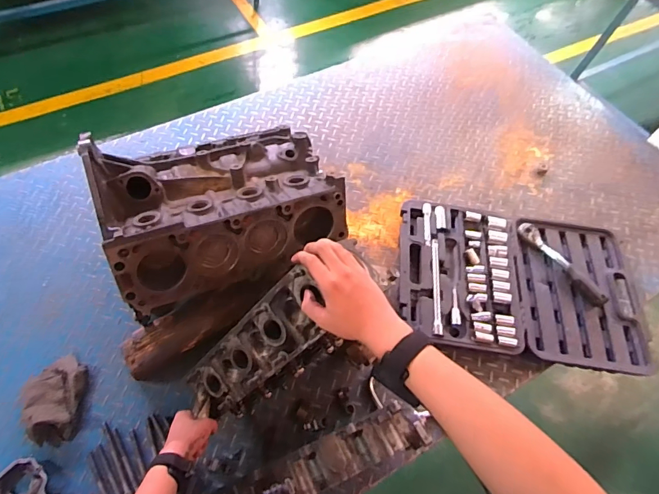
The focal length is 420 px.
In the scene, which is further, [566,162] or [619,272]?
[566,162]

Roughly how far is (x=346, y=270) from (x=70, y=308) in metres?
0.735

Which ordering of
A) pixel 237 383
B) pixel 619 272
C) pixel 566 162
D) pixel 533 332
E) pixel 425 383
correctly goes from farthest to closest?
pixel 566 162
pixel 619 272
pixel 533 332
pixel 237 383
pixel 425 383

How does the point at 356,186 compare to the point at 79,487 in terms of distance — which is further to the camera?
the point at 356,186

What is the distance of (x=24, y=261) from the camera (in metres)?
0.941

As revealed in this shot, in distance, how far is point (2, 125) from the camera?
6.565 ft

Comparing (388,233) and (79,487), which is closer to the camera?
(79,487)

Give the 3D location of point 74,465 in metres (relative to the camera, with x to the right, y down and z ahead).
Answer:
(-0.502, 0.429, 0.758)

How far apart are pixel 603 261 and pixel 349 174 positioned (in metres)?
0.686

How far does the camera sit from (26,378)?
2.630ft

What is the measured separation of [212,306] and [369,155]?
0.678 meters

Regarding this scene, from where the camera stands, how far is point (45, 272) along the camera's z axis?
93.6 cm

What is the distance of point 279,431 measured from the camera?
0.859 meters

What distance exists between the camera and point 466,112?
4.706 ft

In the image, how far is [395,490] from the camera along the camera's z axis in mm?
1475

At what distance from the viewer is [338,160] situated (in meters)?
1.250

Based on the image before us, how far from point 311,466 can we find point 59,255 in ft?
2.523

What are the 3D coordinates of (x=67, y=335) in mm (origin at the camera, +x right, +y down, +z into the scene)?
(-590, 199, 869)

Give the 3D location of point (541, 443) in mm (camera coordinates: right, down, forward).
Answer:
(193, 182, 415)

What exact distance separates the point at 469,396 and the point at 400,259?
25.10 inches

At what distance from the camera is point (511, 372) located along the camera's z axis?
1005 mm

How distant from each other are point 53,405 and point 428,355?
0.754m

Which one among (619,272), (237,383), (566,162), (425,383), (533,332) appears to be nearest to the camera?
(425,383)
